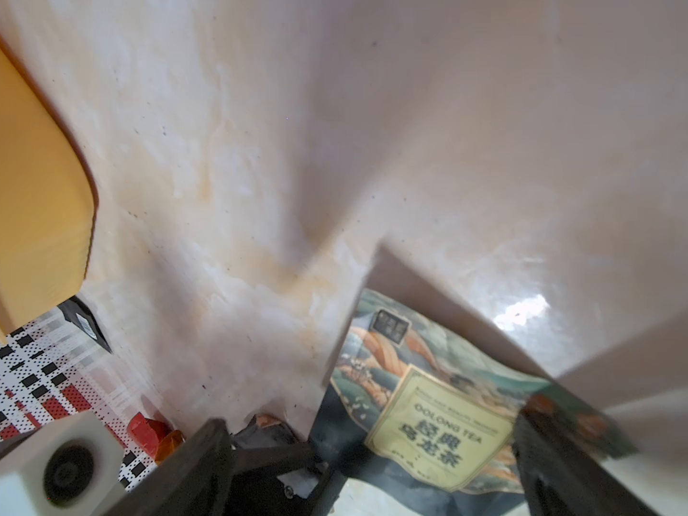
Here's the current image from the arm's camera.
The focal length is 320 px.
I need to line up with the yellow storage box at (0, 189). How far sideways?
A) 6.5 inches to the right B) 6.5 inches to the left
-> B) 6.5 inches to the left
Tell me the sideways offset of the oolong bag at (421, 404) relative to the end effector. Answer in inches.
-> 0.7 inches to the right.
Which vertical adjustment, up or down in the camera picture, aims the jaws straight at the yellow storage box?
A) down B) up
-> B) up
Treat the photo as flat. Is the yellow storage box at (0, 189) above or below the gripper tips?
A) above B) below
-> A) above
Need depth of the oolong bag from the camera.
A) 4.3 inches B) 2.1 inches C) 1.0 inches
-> A) 4.3 inches
